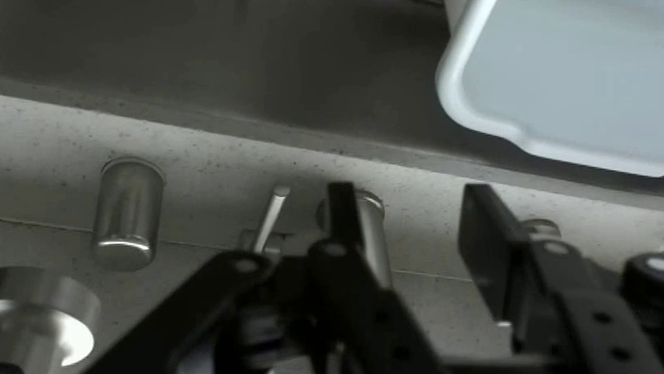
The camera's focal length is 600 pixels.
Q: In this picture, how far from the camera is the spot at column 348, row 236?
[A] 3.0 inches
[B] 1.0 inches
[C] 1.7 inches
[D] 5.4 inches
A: D
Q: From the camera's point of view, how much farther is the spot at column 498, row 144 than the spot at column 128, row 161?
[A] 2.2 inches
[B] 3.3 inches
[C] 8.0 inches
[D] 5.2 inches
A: B
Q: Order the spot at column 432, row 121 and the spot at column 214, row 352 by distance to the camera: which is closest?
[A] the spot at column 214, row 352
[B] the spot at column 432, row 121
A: A
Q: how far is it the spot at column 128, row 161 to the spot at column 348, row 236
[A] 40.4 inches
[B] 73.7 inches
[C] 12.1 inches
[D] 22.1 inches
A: C
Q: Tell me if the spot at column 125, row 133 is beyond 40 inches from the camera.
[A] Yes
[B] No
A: B
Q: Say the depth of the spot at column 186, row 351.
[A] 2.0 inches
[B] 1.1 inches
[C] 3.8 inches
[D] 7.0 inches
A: C
